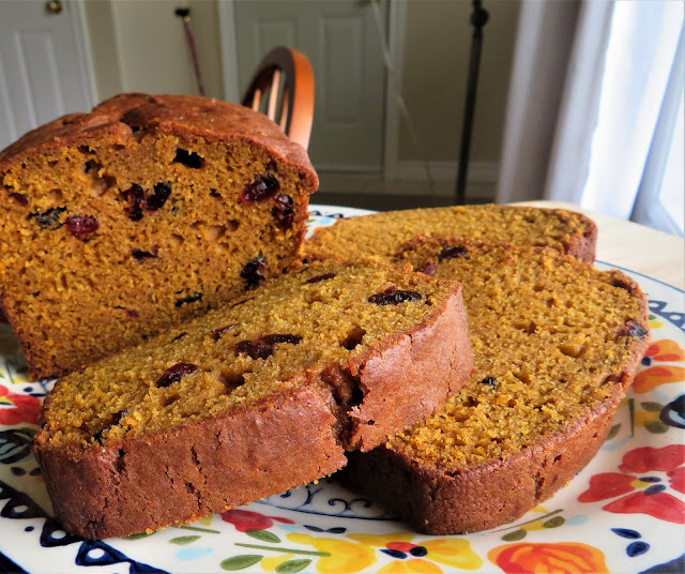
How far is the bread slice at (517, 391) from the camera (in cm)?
22.5
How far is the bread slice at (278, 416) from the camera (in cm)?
20.4
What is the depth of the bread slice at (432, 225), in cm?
33.7
